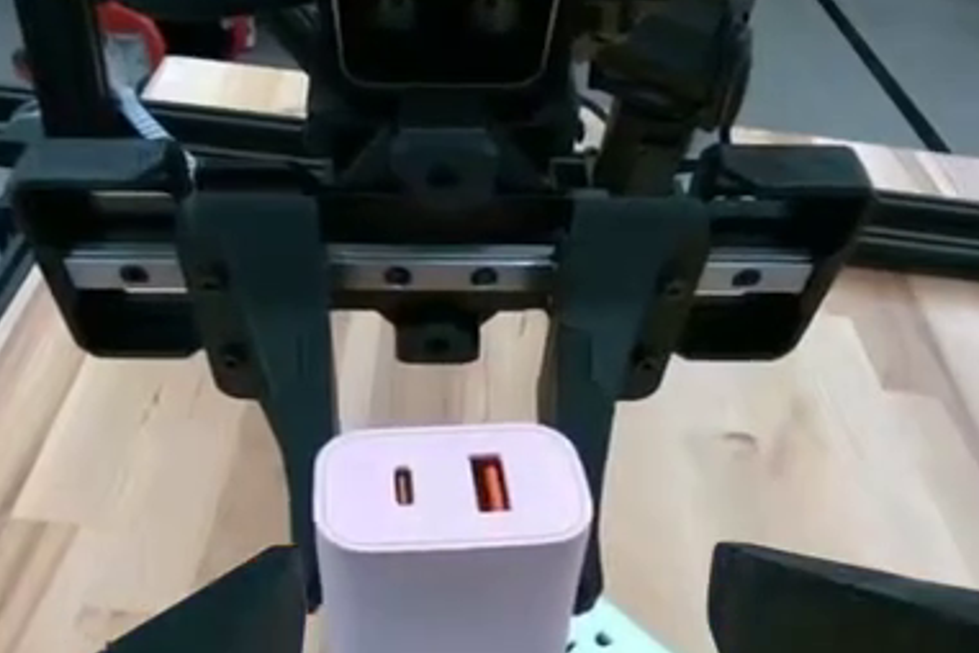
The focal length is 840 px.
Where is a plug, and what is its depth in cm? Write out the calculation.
Pixel: (453, 505)
Edge pixels: (321, 573), (581, 563)
Size in the image = √((581 - 321)² + (573 - 563)²) = 260 px
Actual size ≈ 3.9 cm
Depth = focal length × actual size / size in the image = 840 × 3.9 / 260 = 12.6 cm
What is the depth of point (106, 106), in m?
0.512
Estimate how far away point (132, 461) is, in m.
0.386
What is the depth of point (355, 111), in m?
0.180
